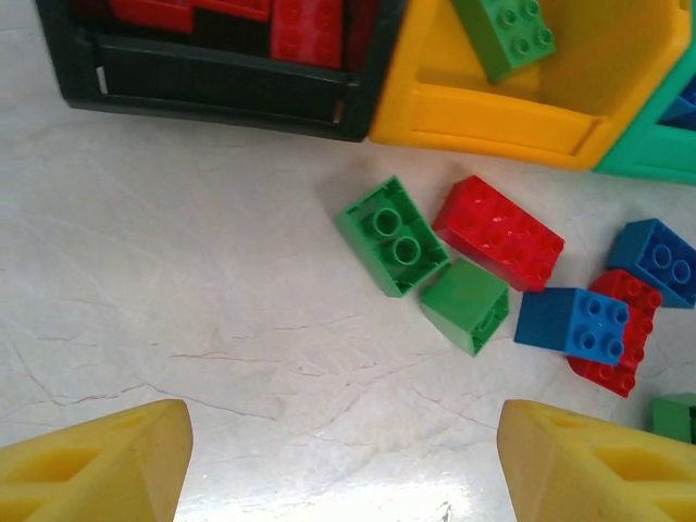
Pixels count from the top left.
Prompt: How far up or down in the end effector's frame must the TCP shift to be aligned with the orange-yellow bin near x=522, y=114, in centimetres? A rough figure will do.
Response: Up: 5 cm.

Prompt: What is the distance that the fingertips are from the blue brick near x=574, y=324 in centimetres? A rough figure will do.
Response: 15 cm.

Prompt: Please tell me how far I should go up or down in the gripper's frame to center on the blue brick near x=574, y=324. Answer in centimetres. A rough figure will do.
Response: Down: 4 cm.

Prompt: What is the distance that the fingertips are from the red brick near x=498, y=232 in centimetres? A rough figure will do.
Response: 15 cm.

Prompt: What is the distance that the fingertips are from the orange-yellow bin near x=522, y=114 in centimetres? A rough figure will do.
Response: 16 cm.

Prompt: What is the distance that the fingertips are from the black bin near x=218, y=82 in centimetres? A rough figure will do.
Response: 13 cm.

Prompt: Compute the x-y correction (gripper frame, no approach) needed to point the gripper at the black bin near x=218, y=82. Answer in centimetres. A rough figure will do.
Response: Left: 5 cm, up: 6 cm.

